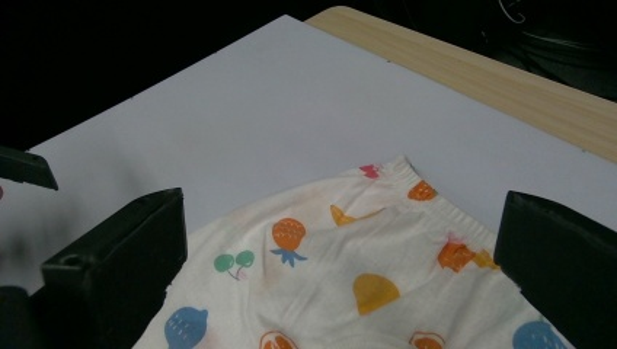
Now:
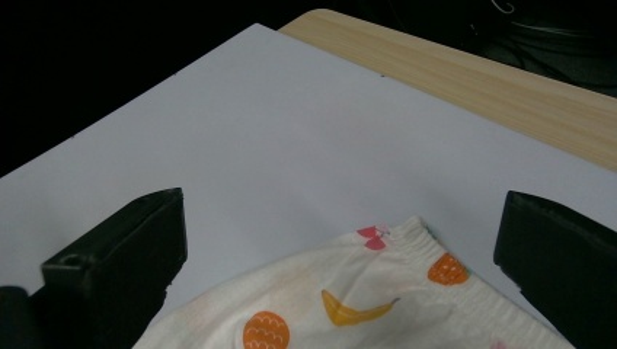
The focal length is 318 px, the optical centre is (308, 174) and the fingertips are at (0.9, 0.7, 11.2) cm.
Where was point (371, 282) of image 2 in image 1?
[367, 200]
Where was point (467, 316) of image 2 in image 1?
[432, 219]
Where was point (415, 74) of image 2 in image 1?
[416, 62]
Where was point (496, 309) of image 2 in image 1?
[452, 214]
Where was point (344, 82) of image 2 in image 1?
[356, 64]
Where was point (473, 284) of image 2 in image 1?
[438, 200]
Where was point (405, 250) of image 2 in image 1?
[393, 179]
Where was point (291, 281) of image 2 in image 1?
[308, 199]
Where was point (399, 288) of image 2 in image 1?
[386, 203]
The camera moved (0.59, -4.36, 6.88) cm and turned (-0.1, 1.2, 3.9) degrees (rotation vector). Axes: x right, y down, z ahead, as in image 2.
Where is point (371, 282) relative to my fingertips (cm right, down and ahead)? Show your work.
Same point in image 1: (367, 200)
Lens distortion: small
Without the rotation = (367, 200) rotated by (0.1, -1.2, -3.9) degrees = (362, 196)
Shift in y = 196 - 282 = -86 px
Pixels from centre = 196 - 174 = 22 px
Depth = (focal length * move down - pixels from centre * move ahead) / shift = (318 * (-4.36) - 22 * 6.88) / (-86) = (-1386.48 - 151.36) / (-86) = -1537.84 / (-86) = 17.9 cm
Right of the camera = (x - centre x) * depth / focal length = (371 - 308) * 17.9 / 318 = 3.5 cm
Down from the camera = (y - centre y) * depth / focal length = (282 - 174) * 17.9 / 318 = 6.1 cm
From the fingertips = (right, down, depth) - fingertips = (3.5, 6.1, 17.9) - (0.9, 0.7, 11.2) = (2.6, 5.4, 6.7) cm
Between the fingers? no
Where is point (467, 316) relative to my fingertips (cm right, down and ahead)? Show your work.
Same point in image 1: (432, 219)
Lens distortion: small
Without the rotation = (432, 219) rotated by (0.1, -1.2, -3.9) degrees = (427, 210)
Shift in y = 210 - 316 = -106 px
Pixels from centre = 210 - 174 = 36 px
Depth = (focal length * move down - pixels from centre * move ahead) / shift = (318 * (-4.36) - 36 * 6.88) / (-106) = (-1386.48 - 247.68) / (-106) = -1634.16 / (-106) = 15.4 cm
Right of the camera ≈ 7.8 cm
Down from the camera ≈ 7.0 cm
From the fingertips = (right, down, depth) - fingertips = (7.8, 7.0, 15.4) - (0.9, 0.7, 11.2) = (6.9, 6.3, 4.2) cm
Between the fingers? no
